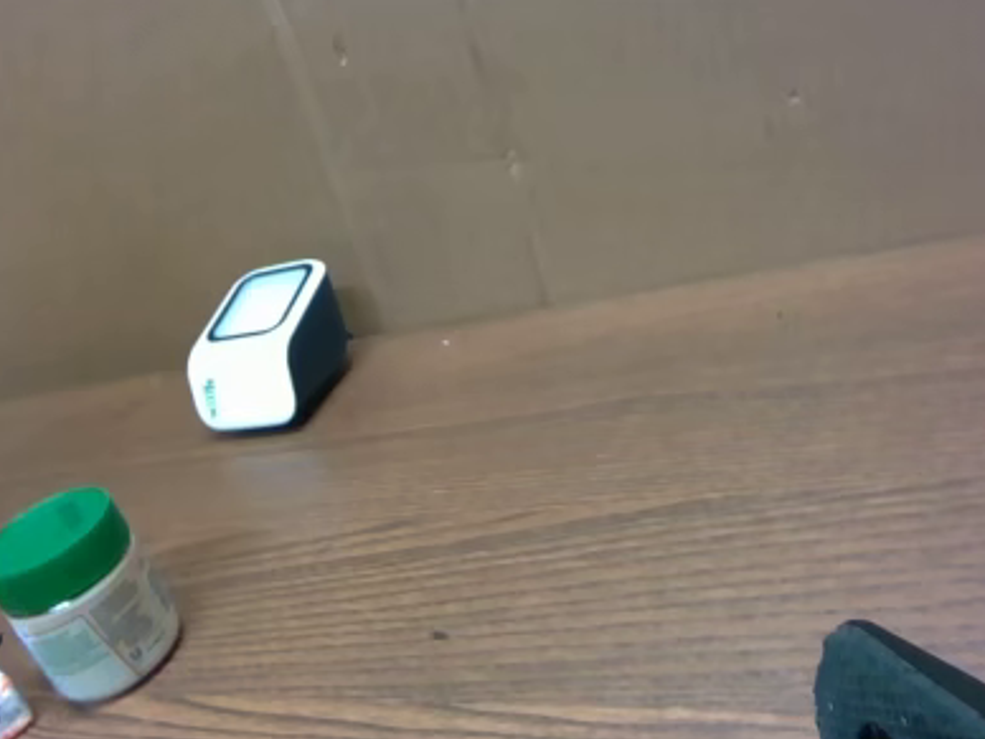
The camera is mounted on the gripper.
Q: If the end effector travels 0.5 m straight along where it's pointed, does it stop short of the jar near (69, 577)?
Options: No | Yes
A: No
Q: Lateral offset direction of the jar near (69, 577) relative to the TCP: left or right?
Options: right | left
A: left
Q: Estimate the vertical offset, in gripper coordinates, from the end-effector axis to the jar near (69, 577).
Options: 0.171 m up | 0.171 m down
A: 0.171 m down
